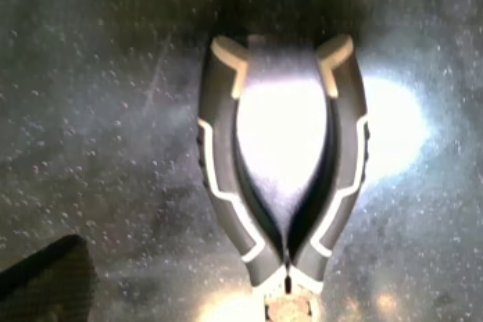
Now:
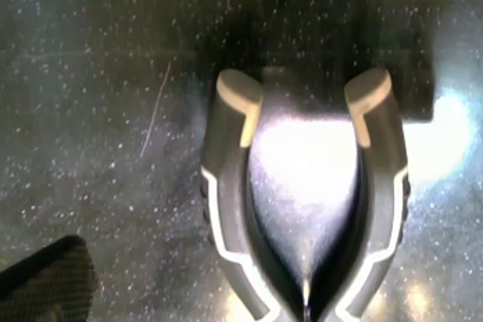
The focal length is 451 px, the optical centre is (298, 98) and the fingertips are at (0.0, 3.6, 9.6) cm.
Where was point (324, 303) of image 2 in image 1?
[300, 238]
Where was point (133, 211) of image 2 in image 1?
[135, 165]
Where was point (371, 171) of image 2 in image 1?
[338, 117]
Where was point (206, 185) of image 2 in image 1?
[202, 133]
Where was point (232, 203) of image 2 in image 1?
[224, 148]
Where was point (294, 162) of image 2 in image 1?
[273, 118]
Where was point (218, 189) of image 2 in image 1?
[213, 136]
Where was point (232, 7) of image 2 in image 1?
out of view
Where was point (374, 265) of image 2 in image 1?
[342, 199]
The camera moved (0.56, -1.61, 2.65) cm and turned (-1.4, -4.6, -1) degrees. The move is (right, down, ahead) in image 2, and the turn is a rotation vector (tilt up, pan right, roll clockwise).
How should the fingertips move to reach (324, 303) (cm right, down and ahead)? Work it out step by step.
In image 1: (300, 238)
Lens distortion: small
Corrected for the turn = (300, 238) rotated by (1.4, 4.6, 1) degrees = (334, 227)
Shift in y = 227 - 303 = -76 px
Pixels from centre = 227 - 98 = 129 px
Depth = (focal length · move down - pixels from centre · move ahead) / shift = (451 · (-1.61) - 129 · 2.65) / (-76) = (-726.11 - 341.85) / (-76) = -1067.96 / (-76) = 14.1 cm
Right of the camera = (x - centre x) · depth / focal length = (324 - 298) · 14.1 / 451 = 0.8 cm
Down from the camera = (y - centre y) · depth / focal length = (303 - 98) · 14.1 / 451 = 6.4 cm
Offset = (right, down, depth) - fingertips = (0.8, 6.4, 14.1) - (0.0, 3.6, 9.6) = (0.8, 2.8, 4.5) cm
Between the fingers? no
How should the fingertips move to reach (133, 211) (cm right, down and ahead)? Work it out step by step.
In image 1: (135, 165)
Lens distortion: small
Corrected for the turn = (135, 165) rotated by (1.4, 4.6, 1) degrees = (174, 150)
Shift in y = 150 - 211 = -61 px
Pixels from centre = 150 - 98 = 52 px
Depth = (focal length · move down - pixels from centre · move ahead) / shift = (451 · (-1.61) - 52 · 2.65) / (-61) = (-726.11 - 137.8) / (-61) = -863.91 / (-61) = 14.2 cm
Right of the camera = (x - centre x) · depth / focal length = (133 - 298) · 14.2 / 451 = -5.2 cm
Down from the camera = (y - centre y) · depth / focal length = (211 - 98) · 14.2 / 451 = 3.6 cm
Offset = (right, down, depth) - fingertips = (-5.2, 3.6, 14.2) - (0.0, 3.6, 9.6) = (-5.2, 0.0, 4.6) cm
Between the fingers? no
